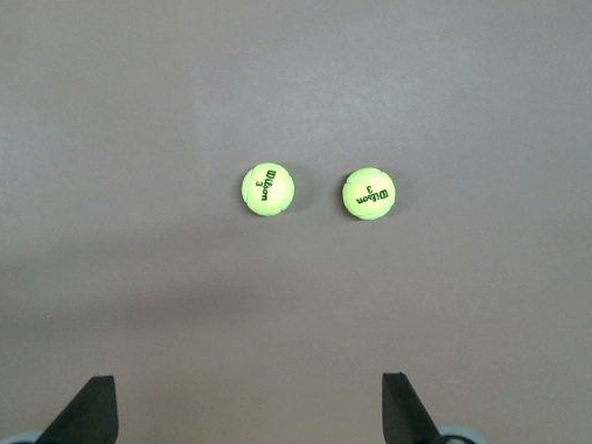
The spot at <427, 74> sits 0.617 m from the camera.
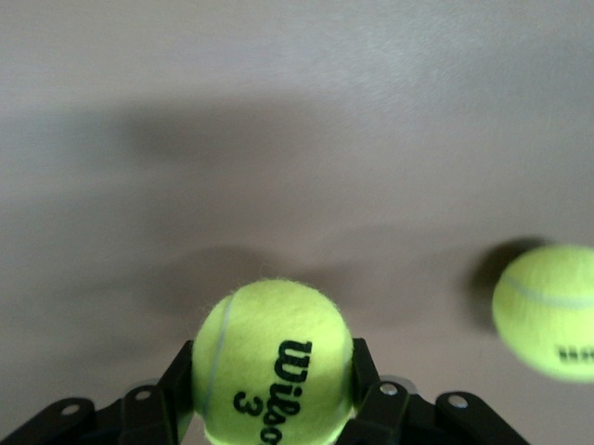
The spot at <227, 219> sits 0.193 m from the camera.
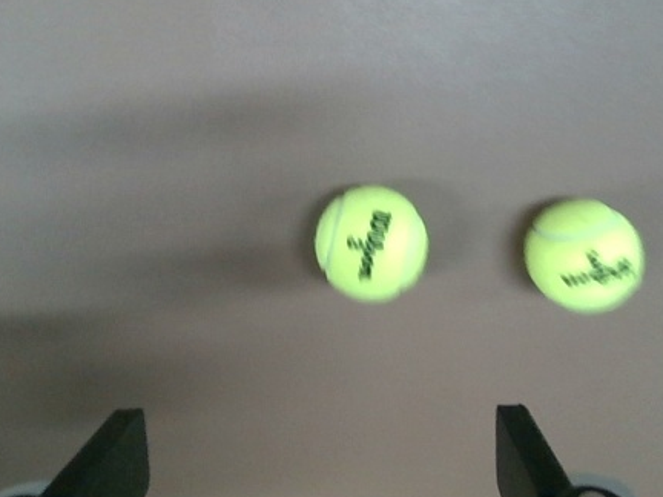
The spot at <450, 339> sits 0.421 m from the camera.
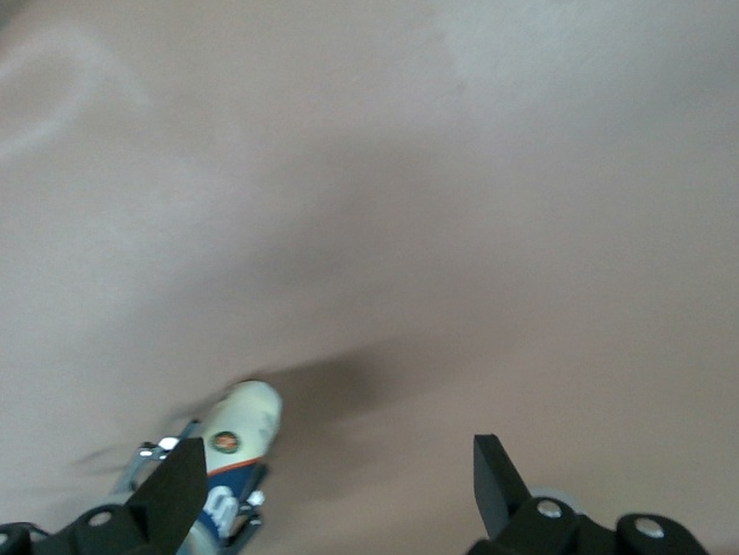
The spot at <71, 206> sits 0.487 m from the camera.
